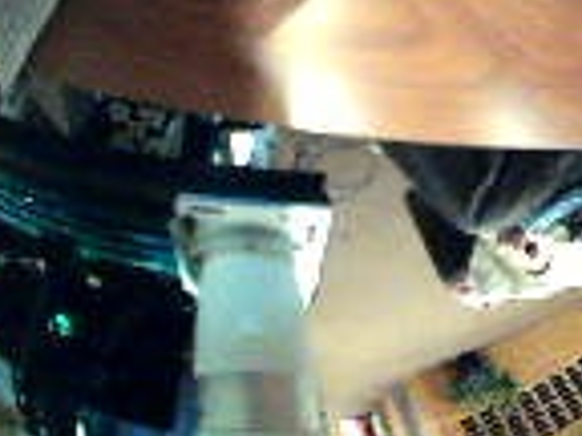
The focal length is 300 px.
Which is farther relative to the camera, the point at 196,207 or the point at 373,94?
the point at 196,207

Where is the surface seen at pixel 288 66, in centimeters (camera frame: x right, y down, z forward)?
(-0.4, -6.6, 12.8)

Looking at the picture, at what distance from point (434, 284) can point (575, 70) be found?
7.400ft

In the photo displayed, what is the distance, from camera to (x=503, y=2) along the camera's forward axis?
9.4cm

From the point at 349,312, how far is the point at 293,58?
2342 mm

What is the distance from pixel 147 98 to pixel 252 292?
0.18 meters

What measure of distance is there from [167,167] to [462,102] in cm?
25.4

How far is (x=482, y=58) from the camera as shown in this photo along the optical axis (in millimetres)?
120

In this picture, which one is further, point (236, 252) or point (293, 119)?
point (236, 252)

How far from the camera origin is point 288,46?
0.12 metres

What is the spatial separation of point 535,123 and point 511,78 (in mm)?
50

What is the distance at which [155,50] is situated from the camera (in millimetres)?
124

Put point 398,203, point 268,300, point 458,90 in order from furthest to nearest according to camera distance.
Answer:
point 398,203, point 268,300, point 458,90

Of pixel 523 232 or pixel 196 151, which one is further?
pixel 523 232

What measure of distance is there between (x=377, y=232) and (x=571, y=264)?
102.9 centimetres

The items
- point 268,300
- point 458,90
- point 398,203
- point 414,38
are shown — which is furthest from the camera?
point 398,203

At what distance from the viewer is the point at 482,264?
664mm

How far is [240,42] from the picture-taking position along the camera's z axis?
12.0cm

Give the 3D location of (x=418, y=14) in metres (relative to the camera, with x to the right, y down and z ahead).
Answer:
(0.054, -0.087, 0.104)

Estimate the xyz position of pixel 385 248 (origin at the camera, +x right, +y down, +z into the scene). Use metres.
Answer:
(0.496, 0.183, 1.696)

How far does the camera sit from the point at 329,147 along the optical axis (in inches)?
44.28

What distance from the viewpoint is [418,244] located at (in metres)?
1.71

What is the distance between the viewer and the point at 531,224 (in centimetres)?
54.6
